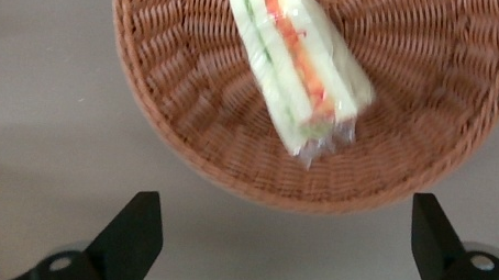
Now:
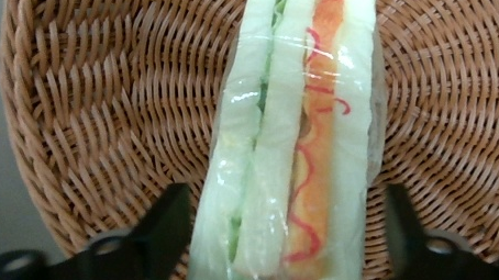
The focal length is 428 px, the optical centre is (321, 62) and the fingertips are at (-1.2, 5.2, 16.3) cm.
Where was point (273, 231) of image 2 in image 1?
[303, 103]
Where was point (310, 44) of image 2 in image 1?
[272, 18]
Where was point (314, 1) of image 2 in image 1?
out of view
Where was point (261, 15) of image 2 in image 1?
[244, 22]
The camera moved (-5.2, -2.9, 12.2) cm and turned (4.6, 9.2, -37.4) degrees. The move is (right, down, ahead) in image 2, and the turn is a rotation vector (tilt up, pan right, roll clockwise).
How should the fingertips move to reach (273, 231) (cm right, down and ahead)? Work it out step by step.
Same point in image 1: (303, 103)
Lens distortion: small
With the camera's turn undone = (303, 103) rotated by (-4.6, -9.2, 37.4) degrees = (204, 95)
Parallax in y = 95 - 231 = -136 px
Pixels from centre = 95 - 62 = 33 px
Depth = (focal length · move down - pixels from centre · move ahead) / parallax = (428 · (-2.9) - 33 · 12.2) / (-136) = (-1241.2 - 402.6) / (-136) = -1643.8 / (-136) = 12.1 cm
Right of the camera = (x - centre x) · depth / focal length = (273 - 321) · 12.1 / 428 = -1.4 cm
Down from the camera = (y - centre y) · depth / focal length = (231 - 62) · 12.1 / 428 = 4.8 cm
Offset = (right, down, depth) - fingertips = (-1.4, 4.8, 12.1) - (-1.2, 5.2, 16.3) = (-0.2, -0.4, -4.2) cm
Is that point where the fingertips would close? maybe
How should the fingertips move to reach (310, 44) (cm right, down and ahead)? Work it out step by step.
Same point in image 1: (272, 18)
Lens distortion: small
With the camera's turn undone = (272, 18) rotated by (-4.6, -9.2, 37.4) degrees = (233, 7)
Parallax in x = 233 - 310 = -77 px
Pixels from centre = 233 - 321 = -88 px
Depth = (focal length · move right - pixels from centre · move ahead) / parallax = (428 · (-5.2) - (-88) · 12.2) / (-77) = (-2225.6 - (-1073.6)) / (-77) = -1152 / (-77) = 15.0 cm
Right of the camera = (x - centre x) · depth / focal length = (310 - 321) · 15.0 / 428 = -0.4 cm
Down from the camera = (y - centre y) · depth / focal length = (44 - 62) · 15.0 / 428 = -0.6 cm
Offset = (right, down, depth) - fingertips = (-0.4, -0.6, 15.0) - (-1.2, 5.2, 16.3) = (0.8, -5.8, -1.3) cm
Is that point where the fingertips would close? no
